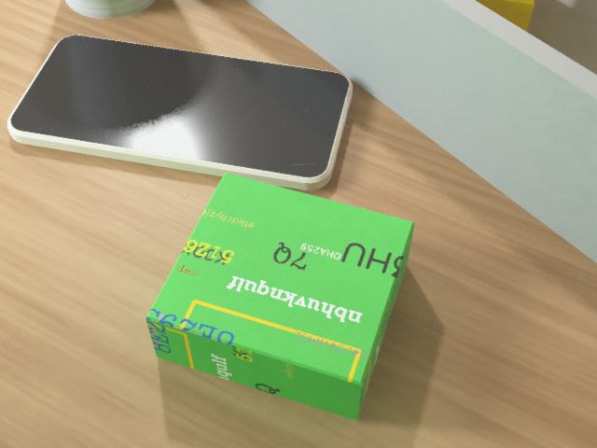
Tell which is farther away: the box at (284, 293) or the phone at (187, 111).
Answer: the phone
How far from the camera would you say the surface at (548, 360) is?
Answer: 30.7 cm
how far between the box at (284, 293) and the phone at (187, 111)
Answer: 13.0 cm
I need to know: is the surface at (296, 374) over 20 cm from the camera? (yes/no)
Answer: yes
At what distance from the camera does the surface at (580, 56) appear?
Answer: 41.5 cm
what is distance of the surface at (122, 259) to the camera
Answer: 33.7 cm
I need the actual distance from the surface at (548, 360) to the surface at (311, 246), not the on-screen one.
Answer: 10.2 cm
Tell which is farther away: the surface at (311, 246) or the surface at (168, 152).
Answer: the surface at (168, 152)
